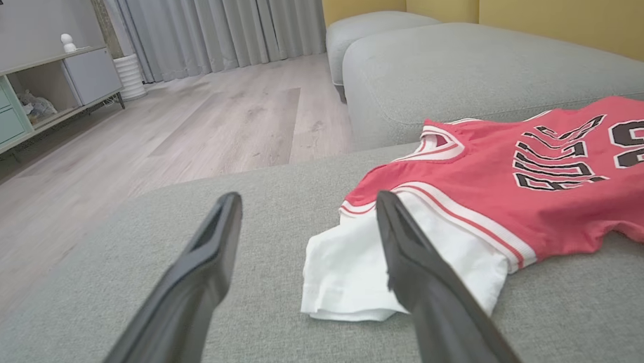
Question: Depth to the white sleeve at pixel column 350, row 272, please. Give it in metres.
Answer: The white sleeve at pixel column 350, row 272 sits about 0.233 meters away.

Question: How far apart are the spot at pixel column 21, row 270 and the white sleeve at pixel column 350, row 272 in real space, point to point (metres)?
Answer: Approximately 1.183 meters.

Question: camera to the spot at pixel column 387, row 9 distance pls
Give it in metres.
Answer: It's roughly 2.536 meters from the lens.

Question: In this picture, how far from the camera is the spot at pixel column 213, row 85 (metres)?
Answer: Somewhere near 2.864 meters.

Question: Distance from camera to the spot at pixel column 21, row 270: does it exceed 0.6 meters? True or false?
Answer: true

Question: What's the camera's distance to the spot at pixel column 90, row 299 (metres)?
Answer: Depth: 0.280 meters.

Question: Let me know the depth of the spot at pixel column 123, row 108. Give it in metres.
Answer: Somewhere near 2.638 meters.

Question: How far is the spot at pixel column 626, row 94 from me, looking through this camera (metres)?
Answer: I'd say 0.584 meters.

